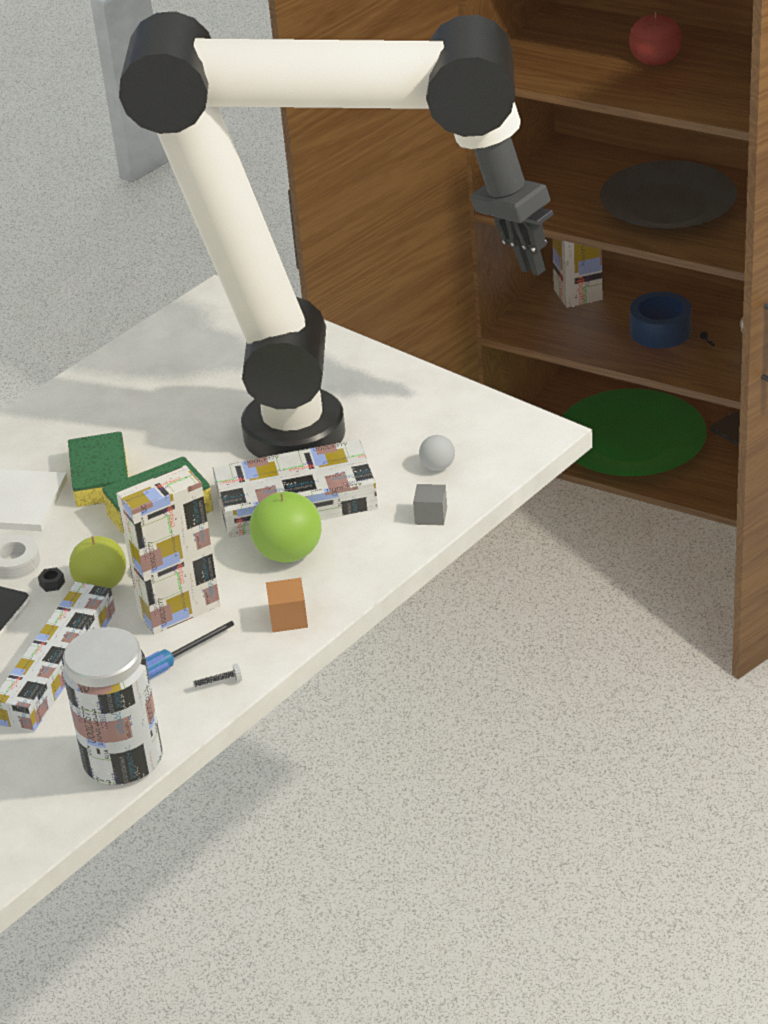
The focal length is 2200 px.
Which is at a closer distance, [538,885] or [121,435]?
[121,435]

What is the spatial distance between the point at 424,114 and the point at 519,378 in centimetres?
67.3

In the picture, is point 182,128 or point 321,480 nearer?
point 182,128

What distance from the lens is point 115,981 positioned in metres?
3.051

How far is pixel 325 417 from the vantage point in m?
2.657

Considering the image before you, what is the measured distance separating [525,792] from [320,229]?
2.995 ft

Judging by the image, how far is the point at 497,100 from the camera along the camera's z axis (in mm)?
2364

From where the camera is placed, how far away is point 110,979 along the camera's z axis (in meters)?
3.054

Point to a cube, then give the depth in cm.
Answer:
(286,605), 238.3 cm

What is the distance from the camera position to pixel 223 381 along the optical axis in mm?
2797

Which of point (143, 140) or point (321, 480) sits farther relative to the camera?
point (143, 140)

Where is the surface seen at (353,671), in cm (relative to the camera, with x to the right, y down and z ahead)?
(-4.9, 25.5, 352.2)

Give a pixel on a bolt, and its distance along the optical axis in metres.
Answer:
(220,676), 2.334 metres

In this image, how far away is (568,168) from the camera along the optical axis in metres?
3.733

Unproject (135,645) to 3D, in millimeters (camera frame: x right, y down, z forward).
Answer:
(-246, 132, 2174)

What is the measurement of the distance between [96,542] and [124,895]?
0.890m

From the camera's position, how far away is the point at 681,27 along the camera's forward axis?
3.574 m

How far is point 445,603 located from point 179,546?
4.313ft

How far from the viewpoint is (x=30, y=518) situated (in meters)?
2.582
